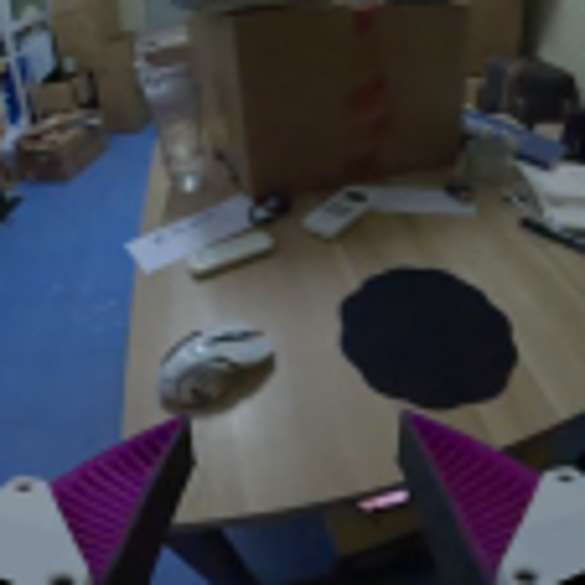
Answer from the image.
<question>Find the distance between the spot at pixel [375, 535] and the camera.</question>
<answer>568 millimeters.</answer>
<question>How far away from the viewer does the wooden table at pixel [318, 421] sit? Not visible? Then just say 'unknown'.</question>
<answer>419 millimeters.</answer>
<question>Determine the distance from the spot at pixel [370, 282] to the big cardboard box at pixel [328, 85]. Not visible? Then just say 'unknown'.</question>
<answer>307 millimeters.</answer>
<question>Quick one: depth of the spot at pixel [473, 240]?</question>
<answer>621 millimeters.</answer>
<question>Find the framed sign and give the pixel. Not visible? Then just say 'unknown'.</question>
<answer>unknown</answer>
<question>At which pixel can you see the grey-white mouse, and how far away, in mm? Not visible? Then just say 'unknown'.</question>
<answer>[214, 364], 439 millimeters</answer>
